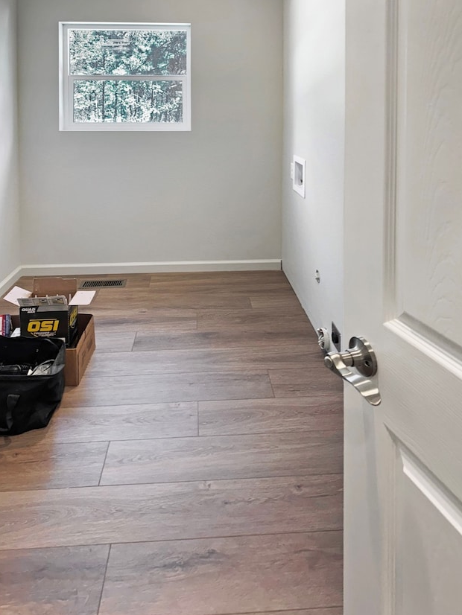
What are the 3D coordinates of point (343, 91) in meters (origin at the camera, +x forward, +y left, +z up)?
(2.81, -0.49, 0.95)

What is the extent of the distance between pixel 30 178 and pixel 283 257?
2078 millimetres

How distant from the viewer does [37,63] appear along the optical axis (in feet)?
15.8

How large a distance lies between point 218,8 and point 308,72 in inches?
58.5

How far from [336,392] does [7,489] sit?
4.62ft

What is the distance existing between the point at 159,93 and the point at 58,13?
3.03ft

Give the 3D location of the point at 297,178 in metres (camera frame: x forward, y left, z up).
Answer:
(4.33, -0.45, 0.87)

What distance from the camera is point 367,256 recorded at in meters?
0.88

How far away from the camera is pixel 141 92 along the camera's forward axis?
5022 mm

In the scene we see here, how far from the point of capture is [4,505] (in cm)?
199

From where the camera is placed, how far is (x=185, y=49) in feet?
16.3

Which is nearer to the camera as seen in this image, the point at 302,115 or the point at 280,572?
the point at 280,572

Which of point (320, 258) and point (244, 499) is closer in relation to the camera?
point (244, 499)

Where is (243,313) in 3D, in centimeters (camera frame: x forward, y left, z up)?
(404, -8, -4)

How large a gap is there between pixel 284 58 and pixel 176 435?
3419 mm

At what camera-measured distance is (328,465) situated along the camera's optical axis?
7.20ft

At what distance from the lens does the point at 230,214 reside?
5.15 m

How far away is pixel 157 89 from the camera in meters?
5.04

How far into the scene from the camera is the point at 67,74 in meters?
4.96

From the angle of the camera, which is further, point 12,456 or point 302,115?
point 302,115

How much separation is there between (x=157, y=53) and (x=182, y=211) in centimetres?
124

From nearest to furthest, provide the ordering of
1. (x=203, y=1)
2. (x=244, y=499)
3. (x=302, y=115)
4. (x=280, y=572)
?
1. (x=280, y=572)
2. (x=244, y=499)
3. (x=302, y=115)
4. (x=203, y=1)

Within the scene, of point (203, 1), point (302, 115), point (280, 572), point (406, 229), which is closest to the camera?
point (406, 229)
